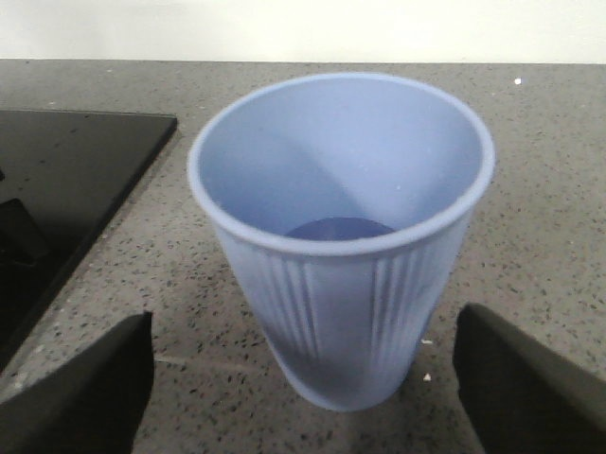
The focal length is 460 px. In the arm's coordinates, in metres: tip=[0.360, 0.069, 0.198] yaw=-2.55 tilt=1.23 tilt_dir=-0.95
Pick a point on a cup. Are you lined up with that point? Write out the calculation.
Cup: at (337, 183)
Spot straight below the gripper: (309, 342)
Error right in the picture ≈ 0.012 m
Error up in the picture ≈ 0.074 m
Picture right, in the arm's axes = (cos(yaw), sin(yaw)) = (cos(-2.55), sin(-2.55)) = (-0.830, -0.558)
Picture up, in the arm's axes = (-sin(yaw), cos(yaw)) = (0.558, -0.830)
Move = error right * picture right + error up * picture up = 0.012 * (-0.830, -0.558) + 0.074 * (0.558, -0.830) = (0.031, -0.068) m
Goal = tip + move = (0.360, 0.069) + (0.031, -0.068) = (0.391, 0.001) m
Length of the move = sqrt(0.031^2 + (-0.068)^2) = 0.075 m
Lined up (within 0.02 m)? 0.075 >= 0.02, so no
